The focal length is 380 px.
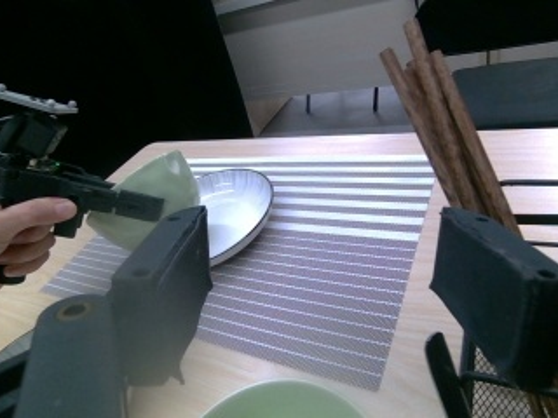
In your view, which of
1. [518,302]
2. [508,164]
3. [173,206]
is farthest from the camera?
[508,164]

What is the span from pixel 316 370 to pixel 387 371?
55 mm

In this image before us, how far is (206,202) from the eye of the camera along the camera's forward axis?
0.523m

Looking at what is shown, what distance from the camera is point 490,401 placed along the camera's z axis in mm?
242

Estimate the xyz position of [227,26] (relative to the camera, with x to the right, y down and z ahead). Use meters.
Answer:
(-0.238, -0.847, 1.758)

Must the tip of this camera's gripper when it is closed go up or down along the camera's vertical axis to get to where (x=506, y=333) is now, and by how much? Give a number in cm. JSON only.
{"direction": "down", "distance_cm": 1.8}

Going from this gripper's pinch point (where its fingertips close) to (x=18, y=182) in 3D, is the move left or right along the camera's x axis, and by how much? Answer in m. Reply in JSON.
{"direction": "left", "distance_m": 0.213}

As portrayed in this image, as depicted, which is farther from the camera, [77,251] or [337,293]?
[77,251]

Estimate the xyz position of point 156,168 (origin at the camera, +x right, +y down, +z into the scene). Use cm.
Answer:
(-11.9, -4.0, 37.0)

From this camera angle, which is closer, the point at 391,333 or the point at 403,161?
the point at 391,333

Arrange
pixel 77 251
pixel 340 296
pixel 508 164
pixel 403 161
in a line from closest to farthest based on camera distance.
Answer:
pixel 340 296
pixel 508 164
pixel 403 161
pixel 77 251

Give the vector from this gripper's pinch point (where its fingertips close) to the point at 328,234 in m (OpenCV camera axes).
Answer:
(0.042, 0.021, 0.297)

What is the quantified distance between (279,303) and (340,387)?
0.101m

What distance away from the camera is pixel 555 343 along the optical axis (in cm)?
6.8

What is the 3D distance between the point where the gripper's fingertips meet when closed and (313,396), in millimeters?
133

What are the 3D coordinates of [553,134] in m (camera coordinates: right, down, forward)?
(0.311, -0.084, 0.417)

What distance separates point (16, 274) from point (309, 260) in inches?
10.39

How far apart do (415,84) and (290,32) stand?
161.6cm

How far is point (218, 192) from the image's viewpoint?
52.6 centimetres

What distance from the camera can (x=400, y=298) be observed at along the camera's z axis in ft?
1.055

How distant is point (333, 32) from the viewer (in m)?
1.571

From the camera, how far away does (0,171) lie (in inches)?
11.46

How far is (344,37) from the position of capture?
1.569 meters

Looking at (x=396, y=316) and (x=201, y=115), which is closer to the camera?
(x=396, y=316)

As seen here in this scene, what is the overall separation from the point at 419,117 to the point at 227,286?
0.280 metres

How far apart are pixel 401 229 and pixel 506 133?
0.646 feet

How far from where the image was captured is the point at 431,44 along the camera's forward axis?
2.559ft
